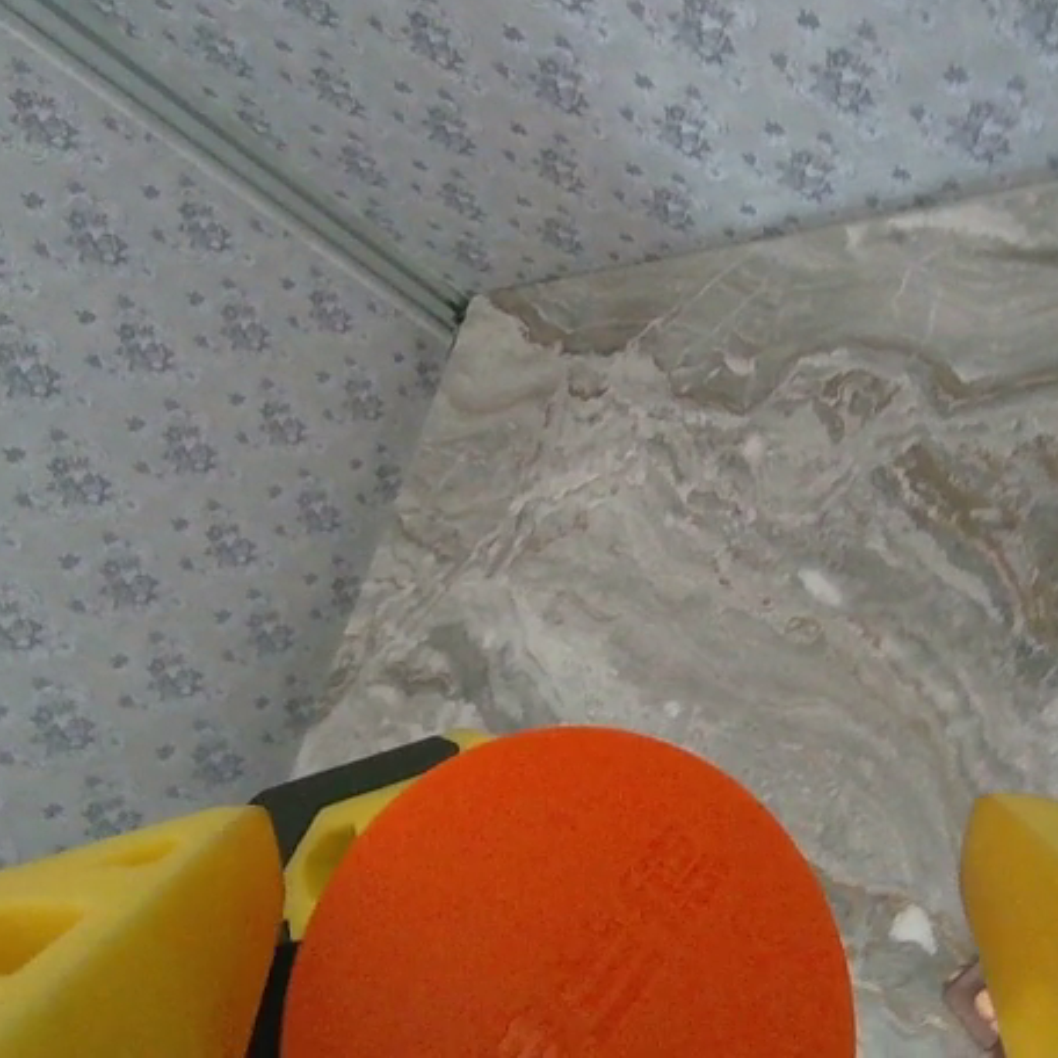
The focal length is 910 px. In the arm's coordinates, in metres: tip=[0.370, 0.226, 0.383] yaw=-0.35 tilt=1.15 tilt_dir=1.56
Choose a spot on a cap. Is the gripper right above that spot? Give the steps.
Cap: pixel (567, 908)
Spot straight below the gripper: (621, 845)
Gap right in the picture ~ 0.005 m (as if seen from straight overhead; perspective puts the point's pixel left of the landing spot)
Gap up in the picture ~ -0.008 m
Picture right, in the arm's axes = (cos(yaw), sin(yaw)) = (cos(-0.35), sin(-0.35)) = (0.939, -0.343)
Picture up, in the arm's axes = (-sin(yaw), cos(yaw)) = (0.343, 0.939)
Move = gap right * picture right + gap up * picture up = 0.005 * (0.939, -0.343) + (-0.008) * (0.343, 0.939) = (0.002, -0.009) m
New position = tip + move = (0.370, 0.226) + (0.002, -0.009) = (0.372, 0.217) m
Distance to move = sqrt(0.002**2 + (-0.009)**2) = 0.009 m
Lined up (within 0.02 m)? 0.009 < 0.02, so yes
